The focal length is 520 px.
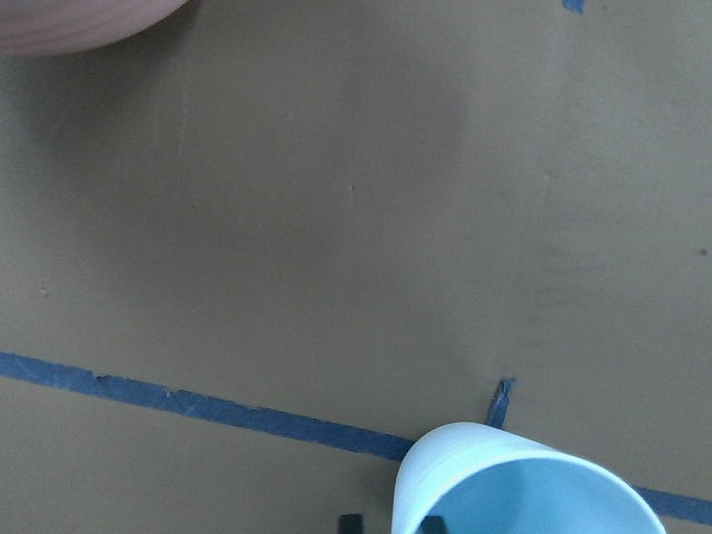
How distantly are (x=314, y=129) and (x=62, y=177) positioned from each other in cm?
10.6

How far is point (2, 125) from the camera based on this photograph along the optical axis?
21.5 centimetres

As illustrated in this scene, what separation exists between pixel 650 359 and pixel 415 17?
0.584ft

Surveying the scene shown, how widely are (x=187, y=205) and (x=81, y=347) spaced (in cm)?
7.2

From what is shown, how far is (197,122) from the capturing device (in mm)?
218

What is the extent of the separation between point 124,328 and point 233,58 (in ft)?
0.401

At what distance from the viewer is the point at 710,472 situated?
217 millimetres

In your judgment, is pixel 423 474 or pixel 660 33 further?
pixel 660 33

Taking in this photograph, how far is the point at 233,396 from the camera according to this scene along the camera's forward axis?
21.1 cm

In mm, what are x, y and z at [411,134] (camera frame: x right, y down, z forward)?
(23, -58, 221)

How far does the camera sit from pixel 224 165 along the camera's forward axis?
0.713 ft

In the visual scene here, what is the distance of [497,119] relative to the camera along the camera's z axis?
22.3cm

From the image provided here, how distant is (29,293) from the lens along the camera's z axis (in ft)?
0.692

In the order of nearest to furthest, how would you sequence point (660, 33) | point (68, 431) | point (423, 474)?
1. point (423, 474)
2. point (68, 431)
3. point (660, 33)

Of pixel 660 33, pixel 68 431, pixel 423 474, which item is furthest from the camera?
pixel 660 33

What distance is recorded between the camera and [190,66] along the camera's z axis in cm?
22.0

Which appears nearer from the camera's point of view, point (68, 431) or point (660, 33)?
point (68, 431)

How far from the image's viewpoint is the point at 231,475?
209 mm

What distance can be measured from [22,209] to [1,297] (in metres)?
0.037

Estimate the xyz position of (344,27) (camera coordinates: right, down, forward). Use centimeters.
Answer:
(-0.5, -10.5, 22.3)

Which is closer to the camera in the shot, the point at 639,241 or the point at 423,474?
the point at 423,474

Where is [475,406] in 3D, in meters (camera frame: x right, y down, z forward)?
(0.049, 0.056, 0.214)

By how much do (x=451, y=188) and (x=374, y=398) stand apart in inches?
3.70
